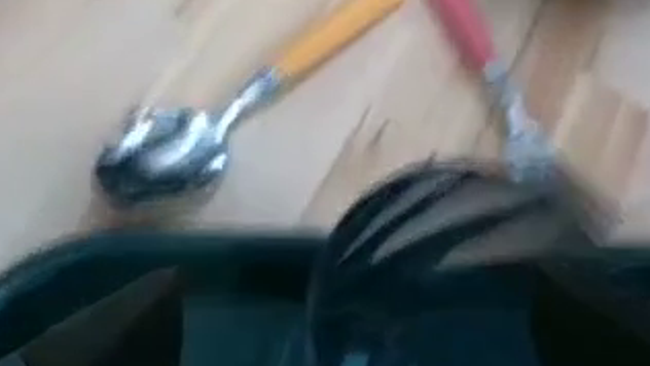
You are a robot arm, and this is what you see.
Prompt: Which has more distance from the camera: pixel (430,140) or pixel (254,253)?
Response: Pixel (430,140)

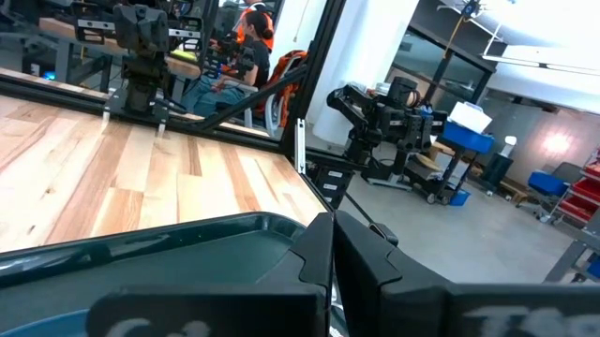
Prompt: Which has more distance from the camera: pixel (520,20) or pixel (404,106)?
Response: Pixel (520,20)

